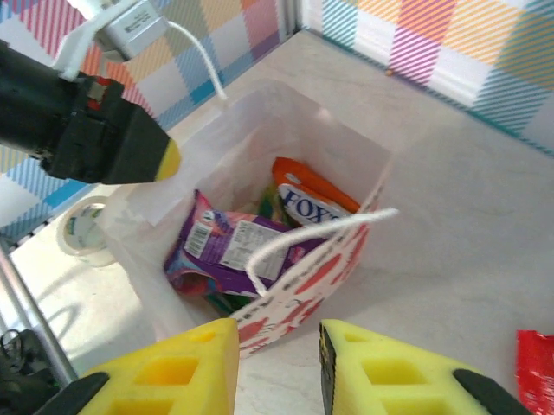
If the robot exchanged the positions of the orange packet seen at (314, 199) and the purple packet seen at (228, 246), would the orange packet seen at (314, 199) appear on the left or right of the purple packet seen at (228, 246)?
Answer: left
Counting pixel columns from the left edge, does the red packet seen at (536, 372) come after the middle column?
Answer: yes
To find the red packet seen at (536, 372) in the image after spotting the orange packet seen at (314, 199), should I look left or right?
Answer: right
Would it be wrong to say the gripper is to the left of the purple packet seen at (228, 246) in the wrist camera image?
Answer: yes
In OpenGL-style texture coordinates with v = 0 at the bottom of the image, which has the smaller v, the orange packet seen at (314, 199) or the red packet seen at (536, 372)?
Answer: the red packet
